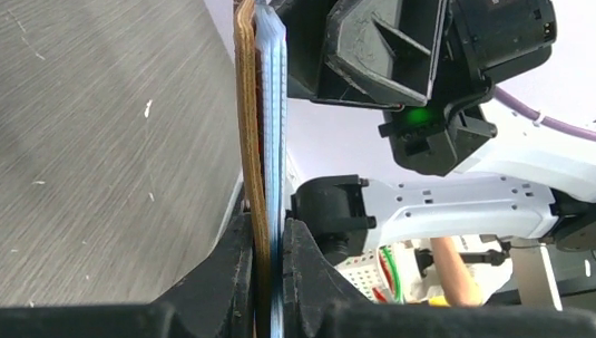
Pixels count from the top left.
Q: Estimate the camera's range to the point at [353, 123]. Use mm. No need to be exact.
A: 793
Q: I want to know how far the point at [127, 152] is from the camera. Use mm. No need to be exact.
A: 398
Q: Guess how far the point at [173, 6] is from the lens. Use mm. No need to be exact.
A: 567
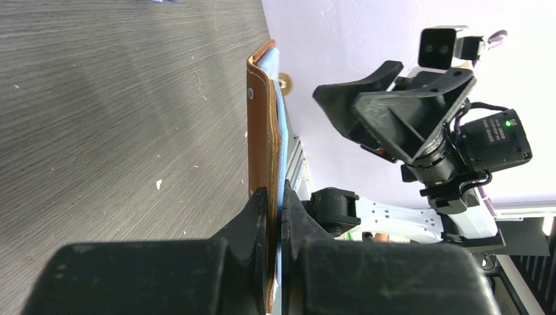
Q: Estimate the camera's range to the point at [471, 172]. Use mm. No need to be exact.
A: 336
Q: I want to know how far the point at [439, 161] is from the camera. Use mm. No need to be exact.
A: 318
Q: Guess how far the point at [375, 57] is from the lens. Use mm. No need to be exact.
A: 670
